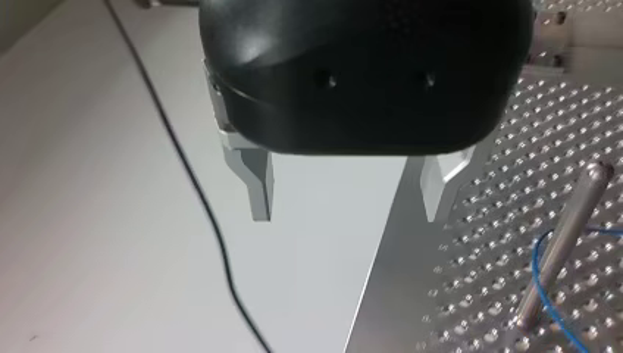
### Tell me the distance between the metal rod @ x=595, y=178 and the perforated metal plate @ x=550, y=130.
244 millimeters

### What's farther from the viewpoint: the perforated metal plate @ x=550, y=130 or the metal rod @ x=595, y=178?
the perforated metal plate

